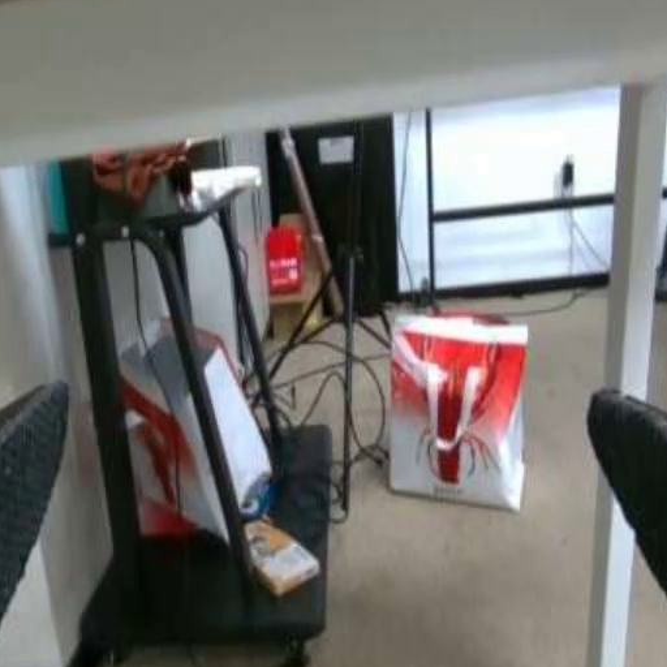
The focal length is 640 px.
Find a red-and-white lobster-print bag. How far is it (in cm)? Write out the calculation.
Position in the image: (459, 368)
Opposite edges: (391, 411), (522, 413)
Apparent size = √((522 − 391)² + (413 − 411)²) = 131 px
Physical size ≈ 27.5 cm
Distance = focal length × physical size / apparent size = 640 × 27.5 / 131 = 134.4 cm
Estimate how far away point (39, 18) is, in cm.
23.8
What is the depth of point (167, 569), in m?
1.182
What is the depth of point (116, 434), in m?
1.053
